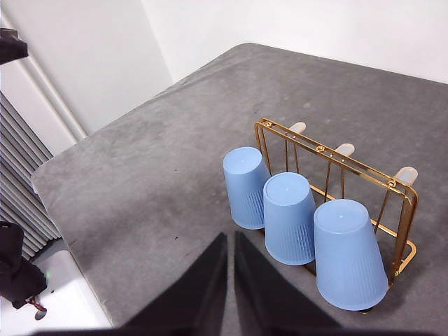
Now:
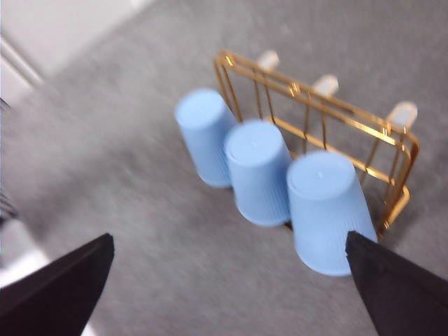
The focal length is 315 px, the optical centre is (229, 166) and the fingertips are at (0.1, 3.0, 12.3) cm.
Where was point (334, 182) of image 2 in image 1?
[352, 221]
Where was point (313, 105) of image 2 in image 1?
[334, 160]
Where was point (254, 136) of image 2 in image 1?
[287, 181]
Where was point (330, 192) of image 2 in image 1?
[348, 229]
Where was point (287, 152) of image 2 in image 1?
[313, 200]
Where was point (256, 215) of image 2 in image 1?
[284, 254]
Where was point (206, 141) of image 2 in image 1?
[245, 186]
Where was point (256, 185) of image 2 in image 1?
[286, 223]
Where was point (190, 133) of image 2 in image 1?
[232, 178]
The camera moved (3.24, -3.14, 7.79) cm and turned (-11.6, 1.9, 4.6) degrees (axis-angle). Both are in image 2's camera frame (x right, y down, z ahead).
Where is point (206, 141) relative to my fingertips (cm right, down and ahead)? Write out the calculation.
Same point in image 1: (245, 186)
Lens distortion: small
Corrected for the turn = (245, 186) rotated by (11.6, -1.9, -4.6) degrees = (234, 121)
Disparity in x = 234 − 206 = 28 px
Pixels from centre = 234 − 229 = 5 px
Depth = (focal length × move right − pixels from centre × move ahead) ÷ disparity = (315 × 3.24 − 5 × 7.79) ÷ 28 = (1020.6 − 38.95) ÷ 28 = 981.65 ÷ 28 = 35.1 cm
Right of the camera = (x − centre x) × depth ÷ focal length = (206 − 229) × 35.1 ÷ 315 = -2.6 cm
Down from the camera = (y − centre y) × depth ÷ focal length = (141 − 166) × 35.1 ÷ 315 = -2.8 cm
Offset = (right, down, depth) − fingertips = (-2.6, -2.8, 35.1) − (0.1, 3.0, 12.3) = (-2.7, -5.8, 22.8) cm
Between the fingers? no
